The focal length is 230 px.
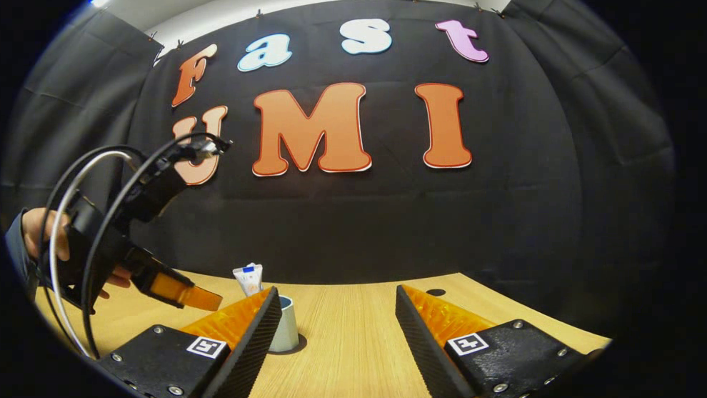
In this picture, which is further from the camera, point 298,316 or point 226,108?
point 226,108

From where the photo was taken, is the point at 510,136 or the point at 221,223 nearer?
the point at 510,136

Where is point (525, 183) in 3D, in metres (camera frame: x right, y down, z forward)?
(0.553, -0.048, 0.576)

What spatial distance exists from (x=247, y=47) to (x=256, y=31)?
11.7cm

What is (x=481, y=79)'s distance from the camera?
0.580 metres

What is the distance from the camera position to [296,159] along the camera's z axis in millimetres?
652

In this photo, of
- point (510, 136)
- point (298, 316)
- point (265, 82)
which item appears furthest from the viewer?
point (265, 82)

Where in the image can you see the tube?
(248, 278)

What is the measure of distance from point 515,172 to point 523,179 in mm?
41

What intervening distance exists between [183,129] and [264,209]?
21.84 inches

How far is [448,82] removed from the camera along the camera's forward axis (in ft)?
1.952

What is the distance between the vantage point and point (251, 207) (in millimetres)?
675

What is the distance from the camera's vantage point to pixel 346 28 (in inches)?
24.76

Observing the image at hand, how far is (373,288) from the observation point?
23.06 inches

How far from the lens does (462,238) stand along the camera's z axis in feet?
2.010

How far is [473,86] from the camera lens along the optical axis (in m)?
0.585

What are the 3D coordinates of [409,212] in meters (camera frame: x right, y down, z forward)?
(0.157, 0.044, 0.625)

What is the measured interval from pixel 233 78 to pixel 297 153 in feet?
1.548

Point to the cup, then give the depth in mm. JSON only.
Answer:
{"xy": [287, 327], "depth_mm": 291}
